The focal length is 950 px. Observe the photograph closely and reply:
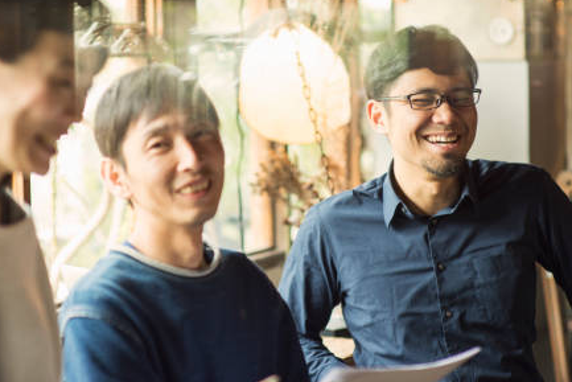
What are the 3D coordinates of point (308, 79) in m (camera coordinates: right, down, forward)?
(0.04, -0.20, 1.69)

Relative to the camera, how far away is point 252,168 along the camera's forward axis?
159 centimetres

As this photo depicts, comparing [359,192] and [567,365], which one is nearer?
[359,192]

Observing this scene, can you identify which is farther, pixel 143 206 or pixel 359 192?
pixel 359 192

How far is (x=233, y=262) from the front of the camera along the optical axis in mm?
1181

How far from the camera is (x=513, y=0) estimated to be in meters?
2.01

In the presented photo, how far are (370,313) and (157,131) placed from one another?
1.96 feet

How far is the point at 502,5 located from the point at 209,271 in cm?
108

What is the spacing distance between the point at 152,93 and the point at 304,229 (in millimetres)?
532

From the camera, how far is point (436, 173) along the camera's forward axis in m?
1.50

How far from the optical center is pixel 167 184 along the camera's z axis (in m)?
1.07

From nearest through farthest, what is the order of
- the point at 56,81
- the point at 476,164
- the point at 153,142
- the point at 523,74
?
1. the point at 56,81
2. the point at 153,142
3. the point at 476,164
4. the point at 523,74

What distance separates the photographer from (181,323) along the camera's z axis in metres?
1.08

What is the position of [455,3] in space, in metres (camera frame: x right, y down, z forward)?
(0.33, -0.37, 1.86)

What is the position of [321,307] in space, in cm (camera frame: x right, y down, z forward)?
(6, 19, 154)

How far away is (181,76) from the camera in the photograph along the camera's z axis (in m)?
1.17

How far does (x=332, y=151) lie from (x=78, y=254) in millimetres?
764

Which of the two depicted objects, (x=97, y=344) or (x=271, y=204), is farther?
(x=271, y=204)

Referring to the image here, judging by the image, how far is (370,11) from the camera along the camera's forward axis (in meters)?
1.88

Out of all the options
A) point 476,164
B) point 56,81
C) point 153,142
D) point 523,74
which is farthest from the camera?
point 523,74

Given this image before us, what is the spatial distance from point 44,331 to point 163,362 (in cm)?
21

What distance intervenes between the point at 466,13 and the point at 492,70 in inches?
6.6

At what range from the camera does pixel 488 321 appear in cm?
151
